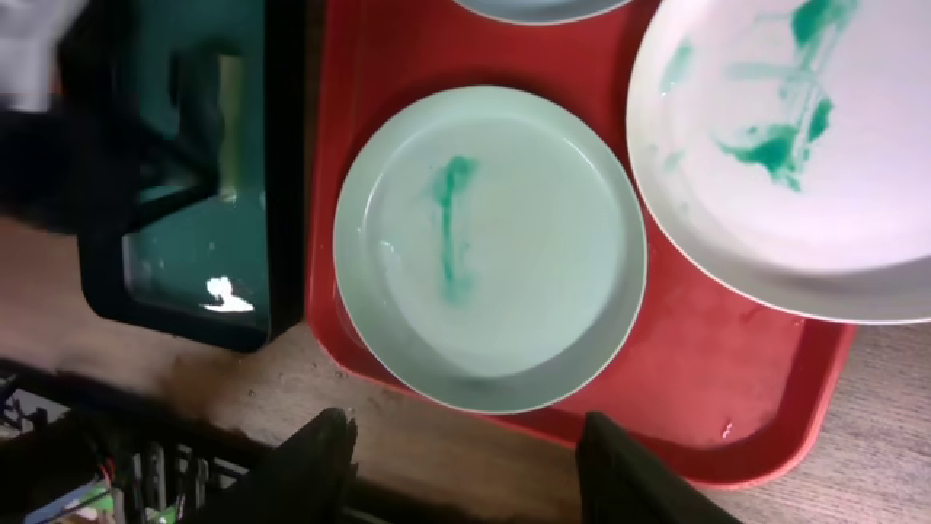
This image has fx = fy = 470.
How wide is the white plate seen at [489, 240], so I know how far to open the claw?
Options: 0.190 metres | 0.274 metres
0.190 metres
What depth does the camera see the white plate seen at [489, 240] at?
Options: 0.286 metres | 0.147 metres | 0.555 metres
0.286 metres
